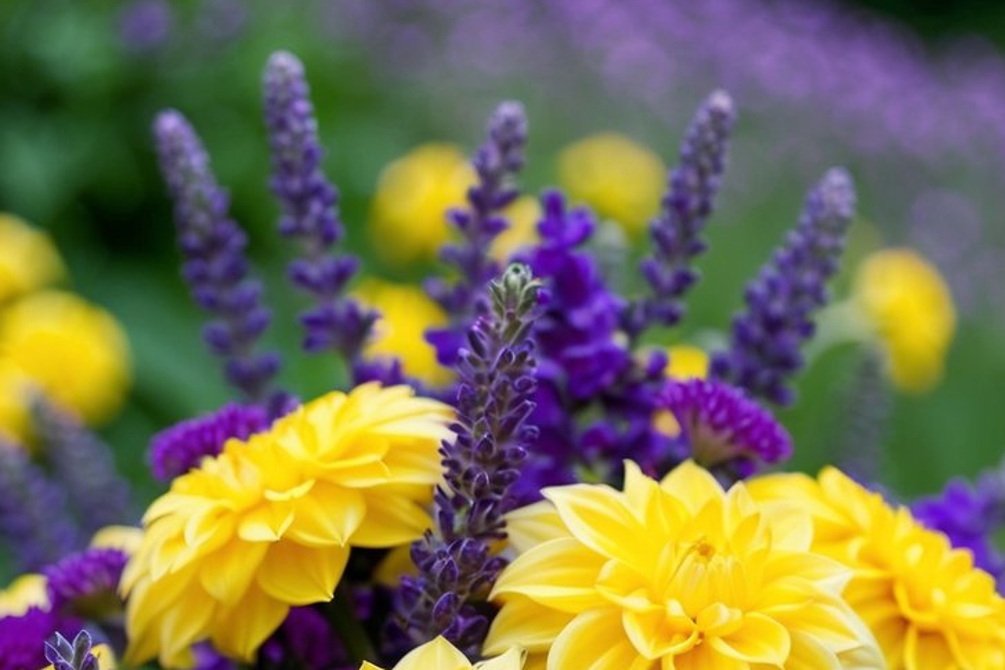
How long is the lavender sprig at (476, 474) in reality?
About 0.100 meters
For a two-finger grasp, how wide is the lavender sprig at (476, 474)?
About 0.019 meters
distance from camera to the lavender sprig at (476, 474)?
About 0.697 meters
